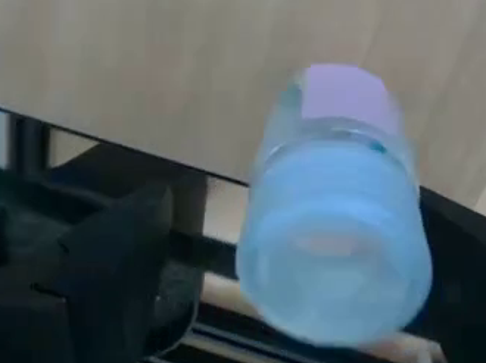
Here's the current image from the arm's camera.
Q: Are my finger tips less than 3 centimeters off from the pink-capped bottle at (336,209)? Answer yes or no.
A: No
